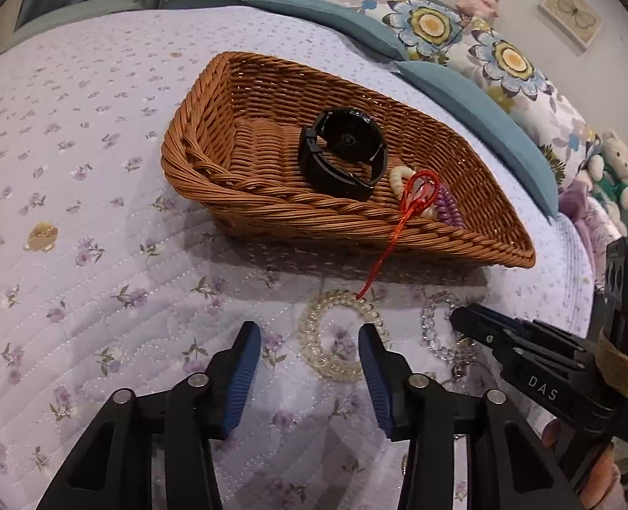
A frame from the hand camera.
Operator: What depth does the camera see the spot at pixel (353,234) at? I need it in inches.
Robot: Approximately 4.0 in
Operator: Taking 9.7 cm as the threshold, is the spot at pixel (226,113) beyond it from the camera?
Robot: Yes
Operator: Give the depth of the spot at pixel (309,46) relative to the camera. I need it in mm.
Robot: Approximately 518 mm
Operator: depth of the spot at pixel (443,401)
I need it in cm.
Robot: Approximately 6.3 cm
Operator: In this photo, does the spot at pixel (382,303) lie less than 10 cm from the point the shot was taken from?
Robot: No
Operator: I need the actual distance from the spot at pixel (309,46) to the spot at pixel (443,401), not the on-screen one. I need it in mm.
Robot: Approximately 723 mm
